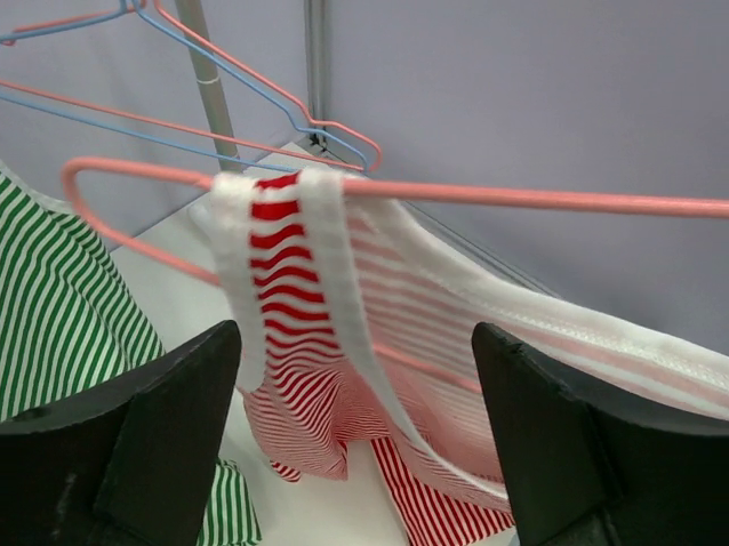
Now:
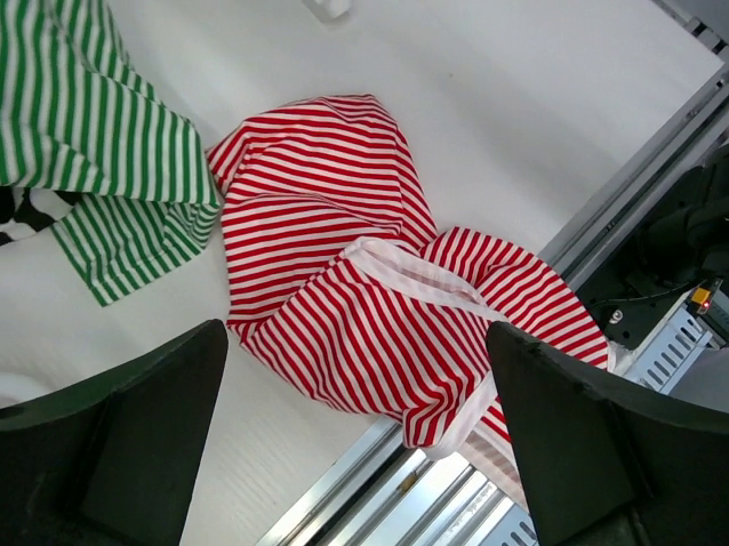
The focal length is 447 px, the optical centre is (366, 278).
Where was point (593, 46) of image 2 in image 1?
hidden
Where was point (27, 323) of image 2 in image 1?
out of view
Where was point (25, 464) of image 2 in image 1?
on the gripper
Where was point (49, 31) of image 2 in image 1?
hidden
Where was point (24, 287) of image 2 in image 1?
out of view
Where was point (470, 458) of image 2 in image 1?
out of view
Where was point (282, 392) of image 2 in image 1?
out of view
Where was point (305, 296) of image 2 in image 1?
out of view
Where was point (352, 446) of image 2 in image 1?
out of view
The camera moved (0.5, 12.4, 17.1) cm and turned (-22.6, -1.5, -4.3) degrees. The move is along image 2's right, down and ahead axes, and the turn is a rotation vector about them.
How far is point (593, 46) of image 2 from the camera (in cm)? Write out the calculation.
In image 1: hidden, so can't triangulate
Estimated depth ≈ 47.4 cm
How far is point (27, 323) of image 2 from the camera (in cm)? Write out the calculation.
In image 1: out of view, so can't triangulate
Estimated depth ≈ 37.0 cm
